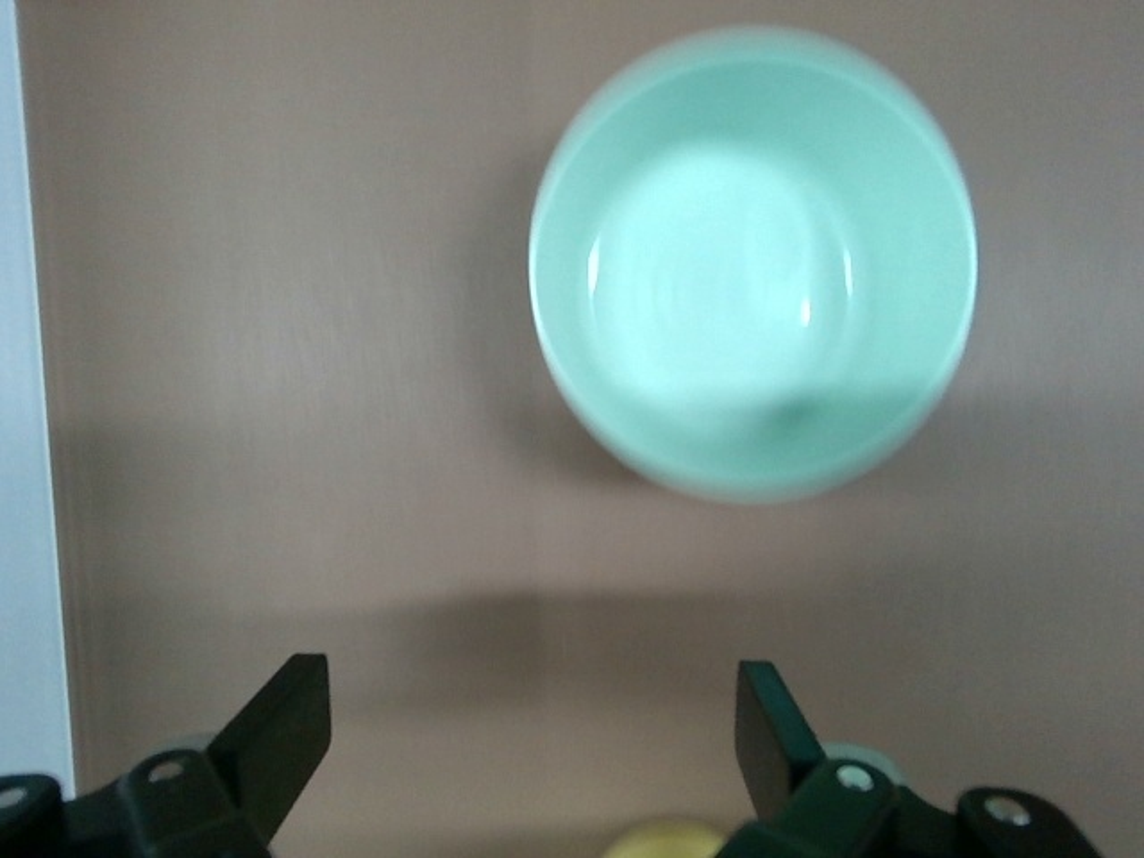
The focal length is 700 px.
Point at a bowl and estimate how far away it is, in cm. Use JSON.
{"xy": [751, 260], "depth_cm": 22.4}
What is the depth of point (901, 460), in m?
0.230
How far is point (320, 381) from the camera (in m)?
0.227
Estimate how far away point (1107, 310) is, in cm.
22.8
